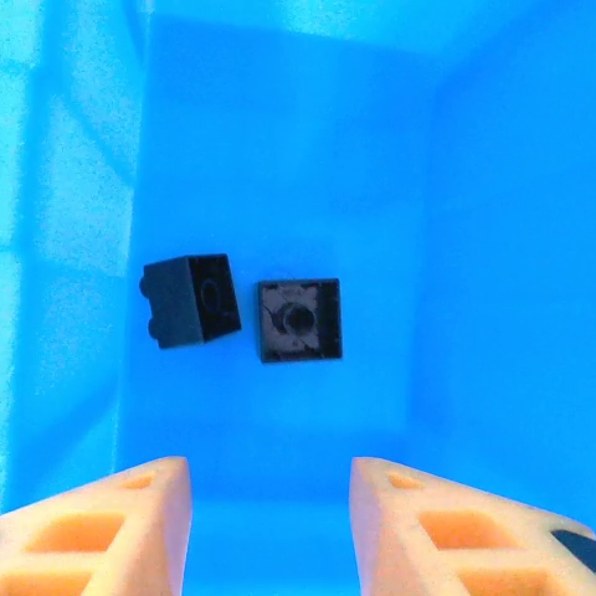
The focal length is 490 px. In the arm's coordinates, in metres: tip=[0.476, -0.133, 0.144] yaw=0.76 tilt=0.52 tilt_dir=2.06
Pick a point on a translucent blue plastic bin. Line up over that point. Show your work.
Translucent blue plastic bin: pixel (460, 158)
Going straight down, the gripper lands at: (226, 393)
Error right in the image: about 0.092 m
Error up in the image: about 0.096 m
Image right, in the arm's axes = (cos(yaw), sin(yaw)) = (cos(0.76), sin(0.76)) = (0.725, 0.689)
Image up, in the arm's axes = (-sin(yaw), cos(yaw)) = (-0.689, 0.725)
Move = error right * image right + error up * image up = 0.092 * (0.725, 0.689) + 0.096 * (-0.689, 0.725) = (0.001, 0.133) m
Goal = tip + move = (0.476, -0.133) + (0.001, 0.133) = (0.477, 0.000) m
Length of the move = sqrt(0.001^2 + 0.133^2) = 0.133 m
Already lined up (within 0.02 m)? 0.133 >= 0.02, so no
